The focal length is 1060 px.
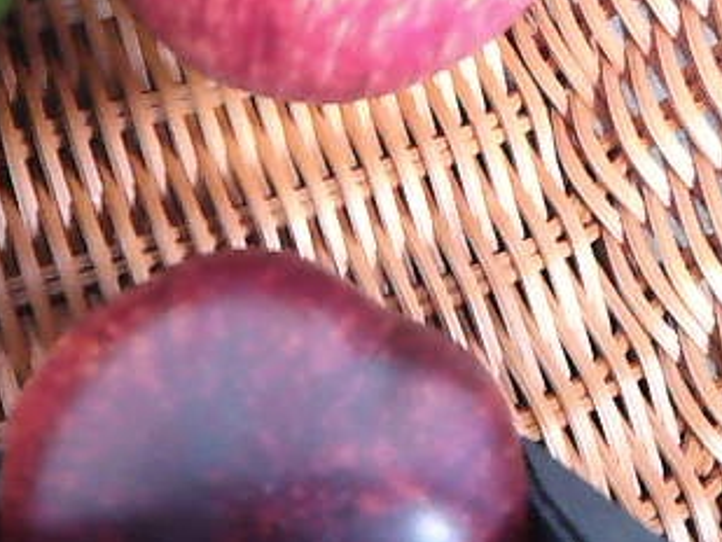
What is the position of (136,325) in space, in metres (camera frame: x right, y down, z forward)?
(-0.023, 0.006, 0.108)

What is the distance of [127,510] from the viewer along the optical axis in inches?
3.84

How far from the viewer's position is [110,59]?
0.568 feet

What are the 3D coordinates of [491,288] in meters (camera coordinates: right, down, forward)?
(0.021, 0.003, 0.177)

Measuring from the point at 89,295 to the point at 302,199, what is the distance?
3.8 centimetres

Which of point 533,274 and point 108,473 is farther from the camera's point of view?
point 533,274

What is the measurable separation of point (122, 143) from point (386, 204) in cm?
4.5

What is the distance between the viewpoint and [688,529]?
17.6 centimetres

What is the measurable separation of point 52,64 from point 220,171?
1.31 inches

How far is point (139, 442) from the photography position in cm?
9.9

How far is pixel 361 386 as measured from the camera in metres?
0.103

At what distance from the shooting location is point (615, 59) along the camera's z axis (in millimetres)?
173

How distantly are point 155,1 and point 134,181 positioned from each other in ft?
0.147

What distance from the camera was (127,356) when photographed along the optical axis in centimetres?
10.5

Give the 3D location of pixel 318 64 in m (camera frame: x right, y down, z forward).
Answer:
(-0.005, -0.026, 0.130)

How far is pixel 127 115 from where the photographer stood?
0.172 meters

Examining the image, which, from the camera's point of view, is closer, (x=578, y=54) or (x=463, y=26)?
(x=463, y=26)

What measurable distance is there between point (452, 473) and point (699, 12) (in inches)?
3.61

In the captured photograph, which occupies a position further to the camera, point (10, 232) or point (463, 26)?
point (10, 232)

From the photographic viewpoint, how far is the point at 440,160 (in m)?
0.180

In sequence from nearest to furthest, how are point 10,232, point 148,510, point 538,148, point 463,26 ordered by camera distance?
point 148,510
point 463,26
point 10,232
point 538,148

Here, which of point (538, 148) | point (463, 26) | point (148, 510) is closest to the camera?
point (148, 510)

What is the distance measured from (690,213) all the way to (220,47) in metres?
0.079
